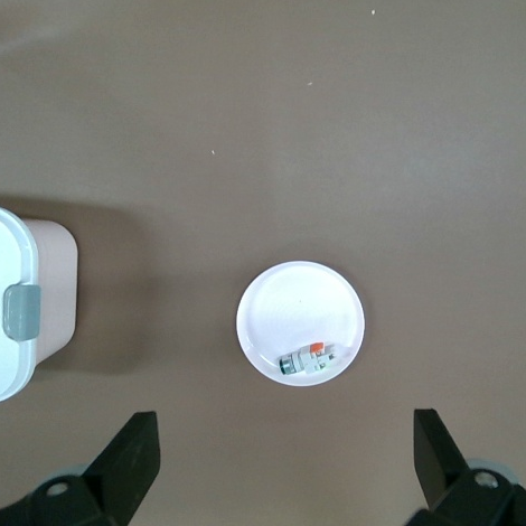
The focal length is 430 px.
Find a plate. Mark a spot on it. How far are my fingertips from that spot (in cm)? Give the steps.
Where the fingertips would meet: pixel (286, 416), depth ~ 16.4 cm
Plate: pixel (298, 304), depth ~ 63.7 cm
Ahead = object depth - fingertip depth = 63.7 - 16.4 = 47.3 cm
Right of the fingertips ~ -1.3 cm
Down from the fingertips ~ 0.7 cm
Straight-line distance = sqrt(ahead**2 + right**2 + down**2) = sqrt(47.3**2 + (-1.3)**2 + 0.7**2) = 47.3 cm
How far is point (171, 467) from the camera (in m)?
0.674
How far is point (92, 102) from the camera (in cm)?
62.1
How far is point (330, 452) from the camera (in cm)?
66.2
